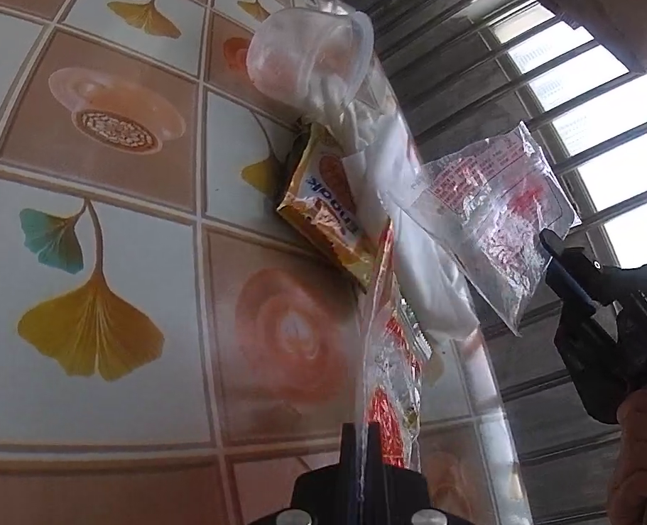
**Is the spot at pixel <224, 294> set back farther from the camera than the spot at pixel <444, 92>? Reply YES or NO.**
NO

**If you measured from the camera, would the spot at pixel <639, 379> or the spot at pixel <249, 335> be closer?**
spot at pixel <249, 335>

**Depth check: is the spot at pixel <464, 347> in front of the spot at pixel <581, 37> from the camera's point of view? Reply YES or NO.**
YES

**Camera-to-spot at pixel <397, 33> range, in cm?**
140.7

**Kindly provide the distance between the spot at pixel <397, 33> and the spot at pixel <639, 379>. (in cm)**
149.3

